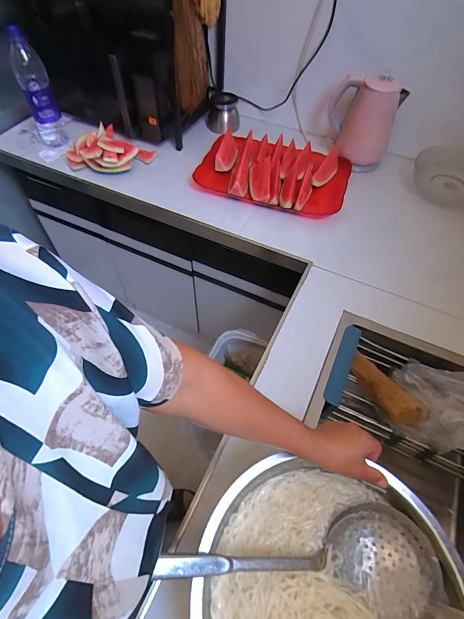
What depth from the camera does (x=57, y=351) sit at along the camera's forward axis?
199 millimetres

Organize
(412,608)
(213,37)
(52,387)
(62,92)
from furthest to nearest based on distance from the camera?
(62,92) > (213,37) > (412,608) > (52,387)

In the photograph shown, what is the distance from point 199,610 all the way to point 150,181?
1032 mm

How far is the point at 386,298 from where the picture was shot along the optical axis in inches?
31.09

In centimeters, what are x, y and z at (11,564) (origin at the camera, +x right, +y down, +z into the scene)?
(-11.1, 12.7, 16.1)

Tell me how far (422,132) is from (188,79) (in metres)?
0.70

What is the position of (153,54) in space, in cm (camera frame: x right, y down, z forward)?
(-22.1, -70.7, 91.7)

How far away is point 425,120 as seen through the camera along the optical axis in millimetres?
983

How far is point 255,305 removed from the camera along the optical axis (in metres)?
1.14

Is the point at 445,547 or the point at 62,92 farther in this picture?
the point at 62,92

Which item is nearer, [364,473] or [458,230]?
[364,473]

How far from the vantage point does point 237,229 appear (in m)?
0.97

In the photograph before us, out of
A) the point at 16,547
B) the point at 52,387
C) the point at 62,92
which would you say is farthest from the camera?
the point at 62,92

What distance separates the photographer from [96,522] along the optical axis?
0.24m

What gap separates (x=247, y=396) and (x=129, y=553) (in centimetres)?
19.8

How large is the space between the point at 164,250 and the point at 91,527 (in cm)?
98.4

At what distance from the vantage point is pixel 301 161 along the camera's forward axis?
104.0 cm

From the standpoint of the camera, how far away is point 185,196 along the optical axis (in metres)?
1.02

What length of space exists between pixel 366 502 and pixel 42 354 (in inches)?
19.55

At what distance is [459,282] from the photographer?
0.94m

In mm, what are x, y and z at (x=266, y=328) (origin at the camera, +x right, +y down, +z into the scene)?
(116, 65, 1160)

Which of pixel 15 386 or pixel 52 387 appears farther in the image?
pixel 52 387

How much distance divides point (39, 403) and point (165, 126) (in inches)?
45.04
